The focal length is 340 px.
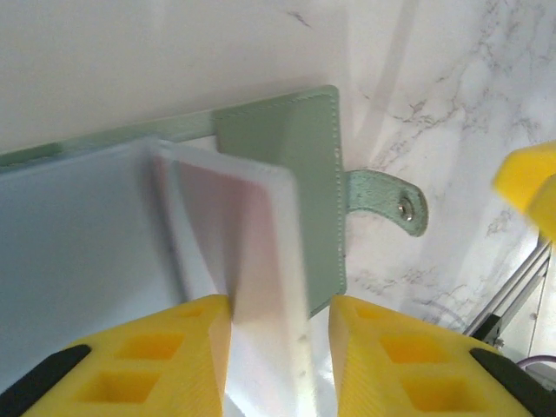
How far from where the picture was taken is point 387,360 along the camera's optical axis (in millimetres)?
60

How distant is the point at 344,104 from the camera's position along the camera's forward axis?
0.502 ft

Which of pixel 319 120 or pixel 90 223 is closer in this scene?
pixel 90 223

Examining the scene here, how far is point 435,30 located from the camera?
0.608 ft

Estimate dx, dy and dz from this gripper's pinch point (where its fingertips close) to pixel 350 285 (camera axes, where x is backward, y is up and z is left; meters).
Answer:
(-0.094, -0.014, -0.040)

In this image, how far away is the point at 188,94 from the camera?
0.11m

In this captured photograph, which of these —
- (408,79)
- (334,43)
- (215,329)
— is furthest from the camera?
(408,79)

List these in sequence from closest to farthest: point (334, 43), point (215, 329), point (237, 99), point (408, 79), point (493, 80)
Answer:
point (215, 329)
point (237, 99)
point (334, 43)
point (408, 79)
point (493, 80)

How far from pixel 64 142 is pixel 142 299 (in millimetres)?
49

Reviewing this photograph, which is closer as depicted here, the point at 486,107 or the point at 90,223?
the point at 90,223

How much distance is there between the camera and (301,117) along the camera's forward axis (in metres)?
0.14

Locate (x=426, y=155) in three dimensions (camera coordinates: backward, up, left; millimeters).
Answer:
(-209, 32, -92)

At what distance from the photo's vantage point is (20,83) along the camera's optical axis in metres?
0.08

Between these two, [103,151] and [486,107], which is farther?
[486,107]

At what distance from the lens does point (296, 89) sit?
0.13m

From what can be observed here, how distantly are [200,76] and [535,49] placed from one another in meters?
0.32

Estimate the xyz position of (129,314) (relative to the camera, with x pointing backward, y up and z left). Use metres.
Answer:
(-0.100, -0.032, 0.043)

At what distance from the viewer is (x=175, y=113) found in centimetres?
10.5

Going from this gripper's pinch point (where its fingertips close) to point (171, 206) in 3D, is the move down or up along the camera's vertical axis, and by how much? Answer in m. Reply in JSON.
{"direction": "up", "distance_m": 0.030}

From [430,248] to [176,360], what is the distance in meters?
0.22

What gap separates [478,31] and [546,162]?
0.475 feet

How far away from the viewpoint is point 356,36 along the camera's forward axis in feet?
0.48

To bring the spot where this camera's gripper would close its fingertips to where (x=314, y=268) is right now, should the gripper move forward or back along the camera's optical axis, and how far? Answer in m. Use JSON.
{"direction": "forward", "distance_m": 0.067}

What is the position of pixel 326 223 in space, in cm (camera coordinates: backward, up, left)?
(-16.1, -0.8, -2.3)

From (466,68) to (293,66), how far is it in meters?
0.15

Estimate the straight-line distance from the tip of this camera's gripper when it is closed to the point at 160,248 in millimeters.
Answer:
40
